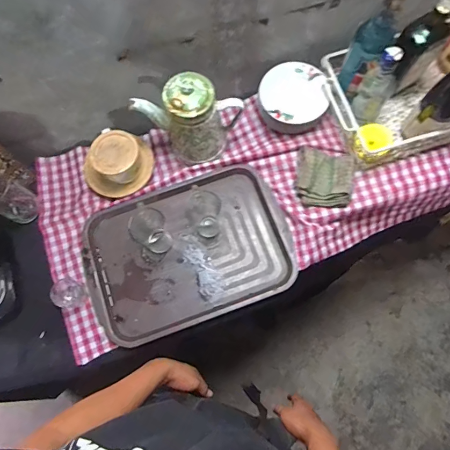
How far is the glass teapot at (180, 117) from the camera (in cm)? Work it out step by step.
Opposite edges: (164, 84), (225, 147)
Real size: about 18.5 cm
Size in the image = sqrt((225 - 164)^2 + (147 - 84)^2) = 88 px
Focal length: about 380 px
Depth = focal length * real size / size in the image = 380 * 18.5 / 88 = 79.9 cm
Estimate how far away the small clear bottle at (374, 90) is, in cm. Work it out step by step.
Opposite edges: (402, 49), (356, 121)
Real size: about 17.0 cm
Size in the image = sqrt((402 - 356)^2 + (121 - 49)^2) = 85 px
Depth = focal length * real size / size in the image = 380 * 17.0 / 85 = 76.0 cm
